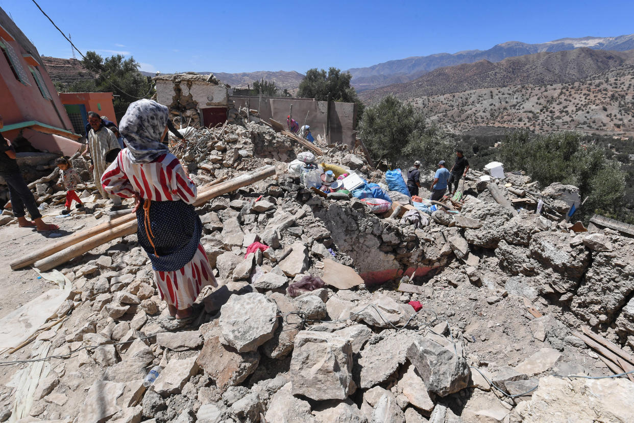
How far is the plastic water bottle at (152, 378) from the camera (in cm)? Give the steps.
Edge pixels: (160, 366), (143, 386)
True span ≈ 16.9 cm
Apparent span = √((160 - 143)² + (386 - 366)²) = 26 px
Focal length ≈ 290 px
Depth = focal length × true span / apparent span = 290 × 16.9 / 26 = 188.5 cm
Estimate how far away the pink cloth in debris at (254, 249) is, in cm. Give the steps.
Edge pixels: (244, 256), (268, 246)
True span ≈ 28.6 cm
Apparent span = √((268 - 244)² + (256 - 246)²) = 26 px
Depth = focal length × true span / apparent span = 290 × 28.6 / 26 = 319.0 cm
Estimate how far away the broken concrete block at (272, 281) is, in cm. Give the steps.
Edge pixels: (254, 281), (287, 281)
True span ≈ 29.7 cm
Apparent span = 287 - 254 = 33 px
Depth = focal length × true span / apparent span = 290 × 29.7 / 33 = 261.0 cm
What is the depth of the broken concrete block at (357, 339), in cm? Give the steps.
Edge pixels: (335, 330), (357, 352)
True span ≈ 23.5 cm
Apparent span = √((357 - 335)² + (352 - 330)²) = 31 px
Depth = focal length × true span / apparent span = 290 × 23.5 / 31 = 219.8 cm
